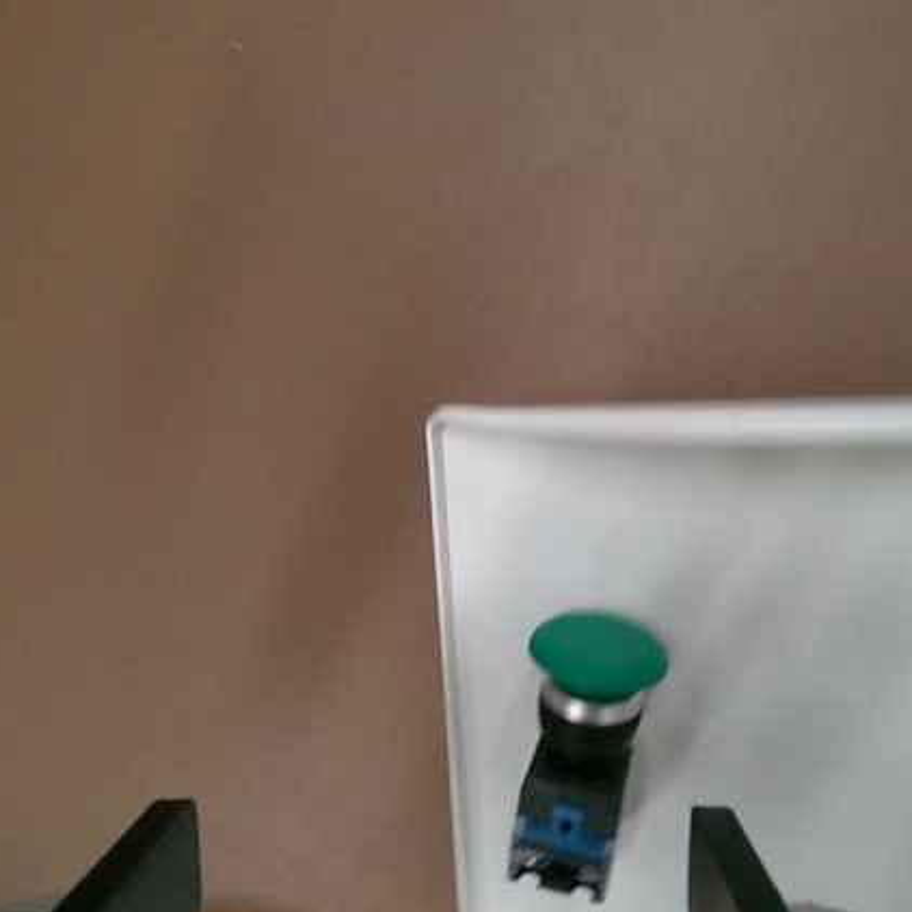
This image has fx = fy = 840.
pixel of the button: (582,742)
